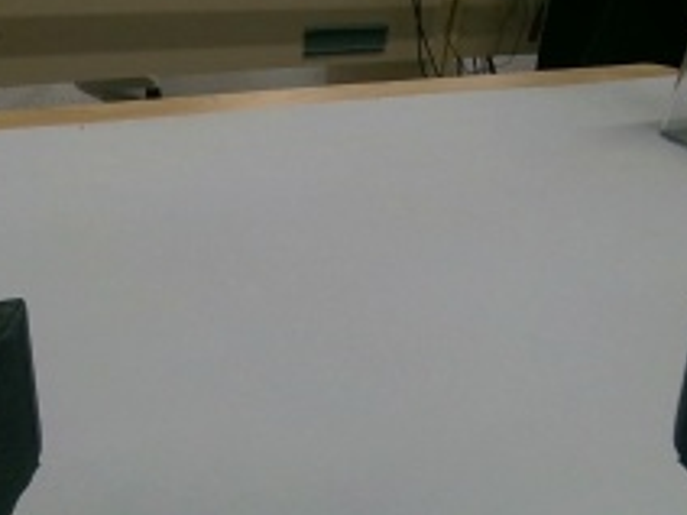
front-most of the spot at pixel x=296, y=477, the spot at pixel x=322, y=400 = The spot at pixel x=296, y=477
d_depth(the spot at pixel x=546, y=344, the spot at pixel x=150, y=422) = 2.3 inches
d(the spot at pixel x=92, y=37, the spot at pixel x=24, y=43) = 5.2 inches
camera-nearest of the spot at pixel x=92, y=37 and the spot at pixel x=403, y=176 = The spot at pixel x=403, y=176
